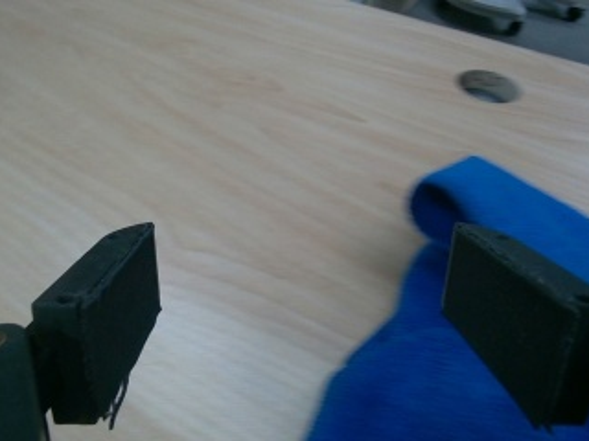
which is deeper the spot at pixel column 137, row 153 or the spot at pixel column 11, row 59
The spot at pixel column 11, row 59.

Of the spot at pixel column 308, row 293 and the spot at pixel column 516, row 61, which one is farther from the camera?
The spot at pixel column 516, row 61.

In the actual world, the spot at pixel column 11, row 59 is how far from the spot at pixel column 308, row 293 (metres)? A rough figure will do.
0.33 metres.

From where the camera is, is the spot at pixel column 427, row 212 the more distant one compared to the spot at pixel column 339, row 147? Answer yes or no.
No.

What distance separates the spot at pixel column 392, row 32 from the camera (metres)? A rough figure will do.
0.39 metres.

